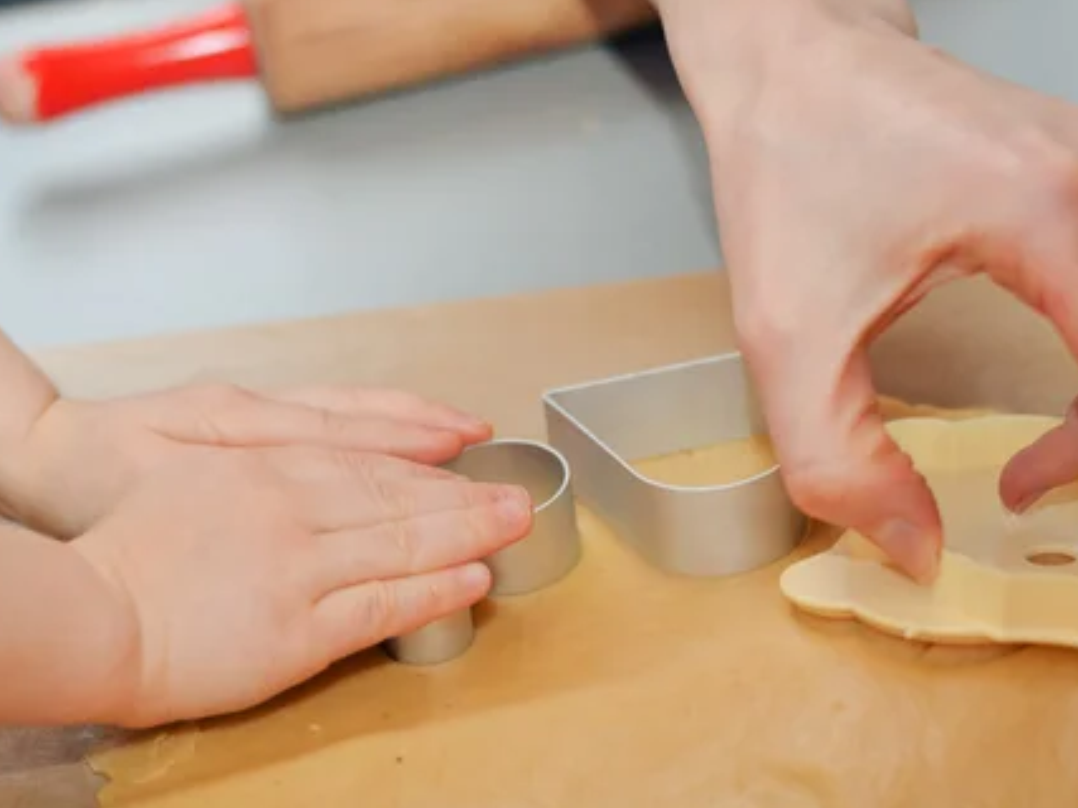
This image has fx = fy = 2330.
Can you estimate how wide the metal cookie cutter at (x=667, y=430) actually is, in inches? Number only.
2.0
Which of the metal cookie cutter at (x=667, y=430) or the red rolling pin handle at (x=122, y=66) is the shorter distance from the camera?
metal cookie cutter
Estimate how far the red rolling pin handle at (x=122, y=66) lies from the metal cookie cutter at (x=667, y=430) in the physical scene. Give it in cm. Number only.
23.1
